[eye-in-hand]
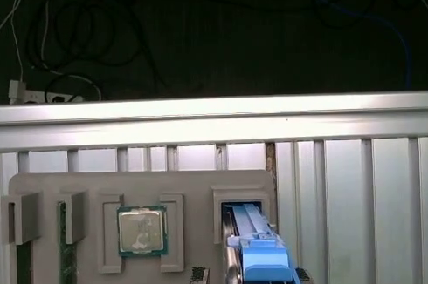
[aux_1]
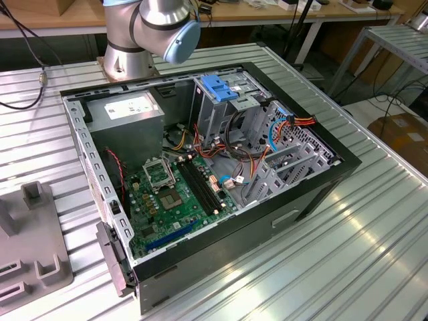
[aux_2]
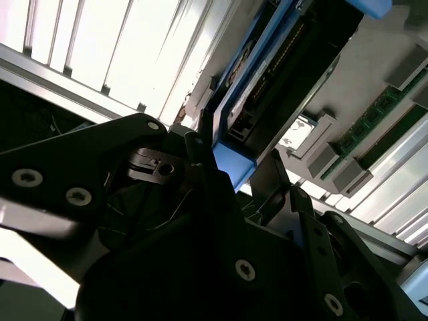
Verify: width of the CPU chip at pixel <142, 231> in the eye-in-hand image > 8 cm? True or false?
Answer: False
